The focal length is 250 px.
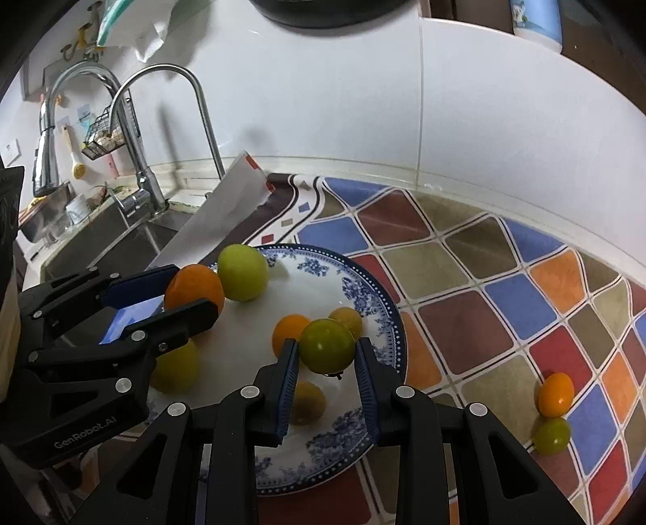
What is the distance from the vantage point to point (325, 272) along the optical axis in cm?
22.3

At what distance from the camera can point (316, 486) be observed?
110 mm

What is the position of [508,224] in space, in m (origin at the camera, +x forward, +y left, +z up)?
(0.209, -0.194, 0.057)

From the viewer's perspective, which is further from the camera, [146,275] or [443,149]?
[443,149]

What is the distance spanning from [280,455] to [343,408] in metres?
0.050

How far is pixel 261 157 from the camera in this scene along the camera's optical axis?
346 millimetres

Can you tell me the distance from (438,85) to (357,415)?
29.5 cm

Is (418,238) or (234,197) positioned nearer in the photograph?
(418,238)

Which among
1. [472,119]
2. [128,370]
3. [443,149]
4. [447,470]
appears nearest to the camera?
[128,370]

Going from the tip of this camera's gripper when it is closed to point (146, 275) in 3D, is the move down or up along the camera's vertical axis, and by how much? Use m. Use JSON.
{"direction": "up", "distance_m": 0.038}

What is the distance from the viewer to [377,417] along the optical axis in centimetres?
6.8

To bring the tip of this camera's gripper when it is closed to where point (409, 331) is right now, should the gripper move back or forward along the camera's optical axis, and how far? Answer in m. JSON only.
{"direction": "forward", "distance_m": 0.055}

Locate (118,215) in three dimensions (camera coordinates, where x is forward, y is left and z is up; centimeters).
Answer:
(50.3, 58.7, 17.5)

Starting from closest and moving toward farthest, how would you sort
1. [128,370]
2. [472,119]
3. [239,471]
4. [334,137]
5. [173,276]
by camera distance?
[239,471], [128,370], [173,276], [472,119], [334,137]

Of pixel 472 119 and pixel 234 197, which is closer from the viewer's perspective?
pixel 472 119

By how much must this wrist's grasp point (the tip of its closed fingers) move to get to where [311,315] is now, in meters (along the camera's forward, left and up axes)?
(0.069, 0.013, 0.006)

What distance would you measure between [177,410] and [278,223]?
0.882ft

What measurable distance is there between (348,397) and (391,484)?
65mm

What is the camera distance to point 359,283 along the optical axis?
0.207 m

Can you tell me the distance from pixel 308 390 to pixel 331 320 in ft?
0.161

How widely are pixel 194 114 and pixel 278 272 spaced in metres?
0.367

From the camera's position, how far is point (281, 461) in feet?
0.379

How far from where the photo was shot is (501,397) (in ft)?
0.434

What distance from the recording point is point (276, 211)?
327 millimetres

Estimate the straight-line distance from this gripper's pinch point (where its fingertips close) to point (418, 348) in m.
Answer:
0.082

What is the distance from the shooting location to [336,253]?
0.234 metres

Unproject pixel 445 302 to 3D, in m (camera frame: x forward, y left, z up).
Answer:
(0.199, -0.103, -0.022)
